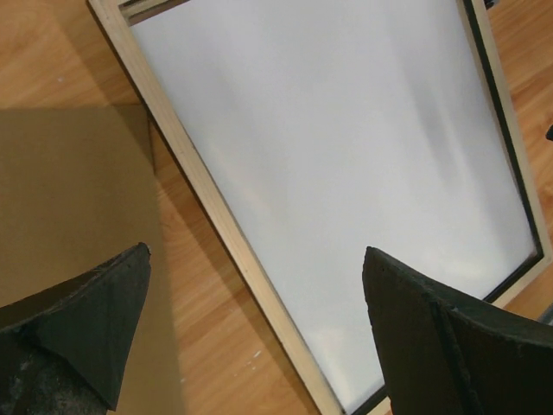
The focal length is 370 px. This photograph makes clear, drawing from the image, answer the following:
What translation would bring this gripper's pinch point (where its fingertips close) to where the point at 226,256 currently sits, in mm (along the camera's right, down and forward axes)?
(-36, 25, 186)

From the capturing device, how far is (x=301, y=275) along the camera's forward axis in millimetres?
330

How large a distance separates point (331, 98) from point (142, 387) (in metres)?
0.29

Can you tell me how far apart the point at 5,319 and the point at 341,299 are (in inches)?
12.19

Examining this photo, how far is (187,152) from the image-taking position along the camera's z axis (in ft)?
0.89

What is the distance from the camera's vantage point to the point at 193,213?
1.063ft

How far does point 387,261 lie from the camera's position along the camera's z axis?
12.7 cm

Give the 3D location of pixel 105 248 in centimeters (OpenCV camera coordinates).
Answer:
(-13.9, 3.3, 29.6)

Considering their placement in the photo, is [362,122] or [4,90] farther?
[362,122]

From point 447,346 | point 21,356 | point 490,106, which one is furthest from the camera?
point 490,106

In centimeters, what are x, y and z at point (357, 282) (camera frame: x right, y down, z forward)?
(7.6, 7.1, 35.9)

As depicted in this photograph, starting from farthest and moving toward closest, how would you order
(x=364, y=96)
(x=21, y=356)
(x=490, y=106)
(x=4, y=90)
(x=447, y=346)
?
1. (x=490, y=106)
2. (x=364, y=96)
3. (x=4, y=90)
4. (x=447, y=346)
5. (x=21, y=356)

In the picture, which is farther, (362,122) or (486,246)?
(486,246)

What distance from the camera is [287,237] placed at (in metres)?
0.32

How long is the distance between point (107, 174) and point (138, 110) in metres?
0.06

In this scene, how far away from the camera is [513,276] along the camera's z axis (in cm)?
44.8

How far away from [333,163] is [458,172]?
0.15 meters

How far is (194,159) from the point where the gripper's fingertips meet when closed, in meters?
0.14

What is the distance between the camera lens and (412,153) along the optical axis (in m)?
0.37

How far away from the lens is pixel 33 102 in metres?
0.28

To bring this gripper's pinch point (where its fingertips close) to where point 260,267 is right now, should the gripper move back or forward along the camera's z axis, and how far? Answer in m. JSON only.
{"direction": "forward", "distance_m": 0.156}

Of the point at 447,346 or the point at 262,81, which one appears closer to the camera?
the point at 447,346

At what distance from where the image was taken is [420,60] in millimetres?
364

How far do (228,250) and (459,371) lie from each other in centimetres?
22.3

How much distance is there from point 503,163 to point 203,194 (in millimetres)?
338

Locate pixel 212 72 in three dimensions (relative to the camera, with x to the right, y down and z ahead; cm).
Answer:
(-4.9, -10.4, 28.5)

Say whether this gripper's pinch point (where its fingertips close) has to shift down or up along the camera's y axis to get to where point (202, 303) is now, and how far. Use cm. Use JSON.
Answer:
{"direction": "down", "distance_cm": 6.5}
